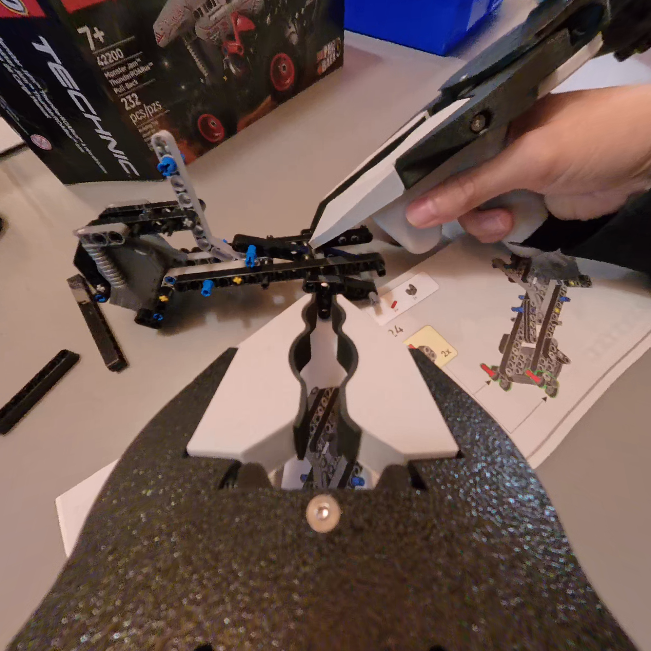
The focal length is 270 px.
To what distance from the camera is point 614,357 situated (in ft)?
0.540

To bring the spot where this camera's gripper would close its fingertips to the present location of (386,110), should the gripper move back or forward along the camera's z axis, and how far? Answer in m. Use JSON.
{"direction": "forward", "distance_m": 0.133}

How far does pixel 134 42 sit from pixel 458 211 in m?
0.239

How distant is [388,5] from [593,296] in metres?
0.398

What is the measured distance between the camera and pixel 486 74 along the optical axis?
12.2 cm

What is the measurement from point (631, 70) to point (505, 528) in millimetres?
513

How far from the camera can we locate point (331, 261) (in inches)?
6.19

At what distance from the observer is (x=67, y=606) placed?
0.139 feet

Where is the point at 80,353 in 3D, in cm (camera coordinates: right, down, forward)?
(-15.9, 1.8, 17.7)

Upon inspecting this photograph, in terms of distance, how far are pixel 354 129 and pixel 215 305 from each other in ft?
0.740

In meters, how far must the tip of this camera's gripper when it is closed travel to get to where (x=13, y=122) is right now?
0.275

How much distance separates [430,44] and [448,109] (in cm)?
31.2

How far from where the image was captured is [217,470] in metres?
0.060

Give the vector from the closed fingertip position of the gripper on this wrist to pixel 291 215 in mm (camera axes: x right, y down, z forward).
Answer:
(-28, -76, 72)

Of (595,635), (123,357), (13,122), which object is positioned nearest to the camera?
(595,635)

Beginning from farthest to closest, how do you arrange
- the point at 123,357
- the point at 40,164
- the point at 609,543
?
1. the point at 40,164
2. the point at 123,357
3. the point at 609,543

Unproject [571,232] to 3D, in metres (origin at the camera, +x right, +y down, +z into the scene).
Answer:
(0.154, -0.058, 0.171)

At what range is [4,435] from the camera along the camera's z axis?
0.157 meters

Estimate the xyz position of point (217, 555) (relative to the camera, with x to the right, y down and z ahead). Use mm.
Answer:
(-18, 38, 45)

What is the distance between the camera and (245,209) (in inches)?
9.03

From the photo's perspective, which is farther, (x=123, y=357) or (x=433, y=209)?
(x=123, y=357)

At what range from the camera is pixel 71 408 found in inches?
6.39

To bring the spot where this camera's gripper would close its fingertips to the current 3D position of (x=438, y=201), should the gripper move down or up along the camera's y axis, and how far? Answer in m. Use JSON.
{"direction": "up", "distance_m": 0.051}

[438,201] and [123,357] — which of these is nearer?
[438,201]

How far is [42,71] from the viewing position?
0.177 meters

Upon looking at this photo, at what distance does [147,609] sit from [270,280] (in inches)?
5.32

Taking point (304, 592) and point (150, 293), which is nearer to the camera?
point (304, 592)
